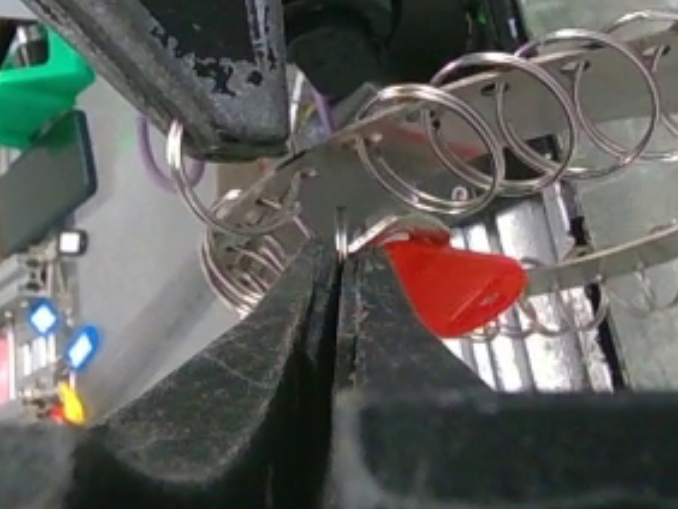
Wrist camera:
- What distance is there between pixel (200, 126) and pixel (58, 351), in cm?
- 70.1 centimetres
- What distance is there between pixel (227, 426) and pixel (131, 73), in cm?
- 7.3 centimetres
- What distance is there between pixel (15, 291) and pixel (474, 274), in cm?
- 73.5 centimetres
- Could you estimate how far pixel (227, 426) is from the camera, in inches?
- 3.1 inches
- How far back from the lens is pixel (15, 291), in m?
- 0.828 metres
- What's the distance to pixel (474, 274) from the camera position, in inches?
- 6.2 inches
